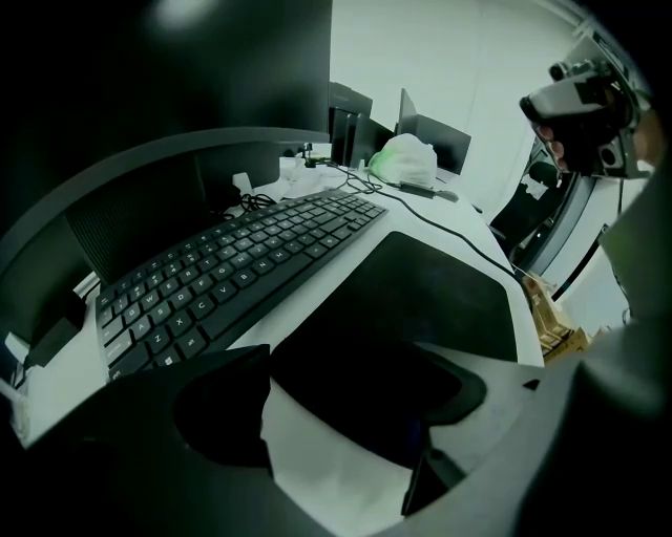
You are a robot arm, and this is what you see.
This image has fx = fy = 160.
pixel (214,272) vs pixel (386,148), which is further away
pixel (386,148)
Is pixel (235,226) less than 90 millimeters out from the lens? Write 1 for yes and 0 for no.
0
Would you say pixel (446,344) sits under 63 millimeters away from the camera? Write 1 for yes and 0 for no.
0
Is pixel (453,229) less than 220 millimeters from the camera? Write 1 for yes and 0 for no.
0
